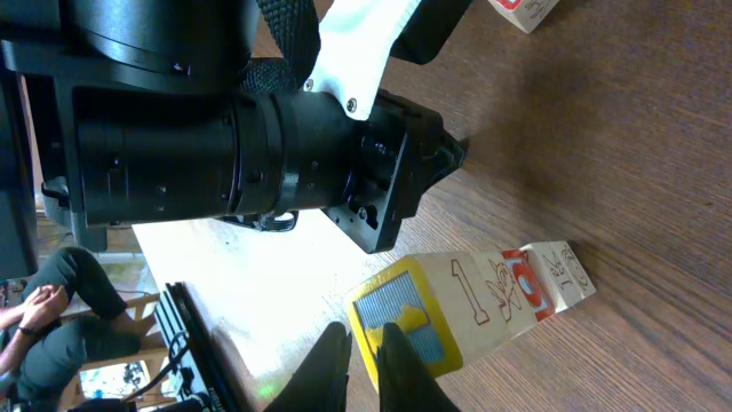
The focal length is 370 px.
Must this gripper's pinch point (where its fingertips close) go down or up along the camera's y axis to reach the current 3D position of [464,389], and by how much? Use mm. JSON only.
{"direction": "down", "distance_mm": 84}

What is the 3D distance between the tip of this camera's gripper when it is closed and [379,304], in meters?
0.013

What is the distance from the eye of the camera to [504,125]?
23.2 centimetres

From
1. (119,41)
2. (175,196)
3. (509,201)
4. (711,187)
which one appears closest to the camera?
(119,41)

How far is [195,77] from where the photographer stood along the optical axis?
0.356 ft

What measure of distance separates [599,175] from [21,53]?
23.7 cm

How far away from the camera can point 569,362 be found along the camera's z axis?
0.201 meters

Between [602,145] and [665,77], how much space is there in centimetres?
4.1

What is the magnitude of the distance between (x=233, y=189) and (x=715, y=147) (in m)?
0.213

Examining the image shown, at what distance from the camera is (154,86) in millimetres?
104

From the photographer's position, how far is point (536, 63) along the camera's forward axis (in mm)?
222

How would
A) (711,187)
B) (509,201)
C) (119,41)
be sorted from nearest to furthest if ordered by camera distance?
(119,41)
(711,187)
(509,201)

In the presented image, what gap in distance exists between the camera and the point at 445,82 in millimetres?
262

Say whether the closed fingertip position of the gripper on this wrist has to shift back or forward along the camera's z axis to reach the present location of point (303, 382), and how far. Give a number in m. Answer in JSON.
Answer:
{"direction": "back", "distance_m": 0.032}

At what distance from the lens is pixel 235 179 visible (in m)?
0.142

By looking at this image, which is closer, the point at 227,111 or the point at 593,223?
the point at 227,111

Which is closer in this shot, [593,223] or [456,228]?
[593,223]

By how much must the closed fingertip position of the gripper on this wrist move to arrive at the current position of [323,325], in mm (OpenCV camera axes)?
(-35, 71, 232)

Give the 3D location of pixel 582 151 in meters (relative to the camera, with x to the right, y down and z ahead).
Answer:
(0.121, -0.029, 0.203)

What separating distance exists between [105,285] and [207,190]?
167.6 centimetres

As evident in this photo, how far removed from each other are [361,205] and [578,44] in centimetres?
15.6

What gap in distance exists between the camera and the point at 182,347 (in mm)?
442

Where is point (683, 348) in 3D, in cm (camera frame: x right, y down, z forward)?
(14.9, 6.7, 17.1)

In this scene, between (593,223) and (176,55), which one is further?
(593,223)

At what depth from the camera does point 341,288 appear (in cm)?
31.5

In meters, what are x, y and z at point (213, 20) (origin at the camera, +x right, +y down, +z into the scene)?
(-0.042, -0.052, 0.104)

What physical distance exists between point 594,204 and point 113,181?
21.9 cm
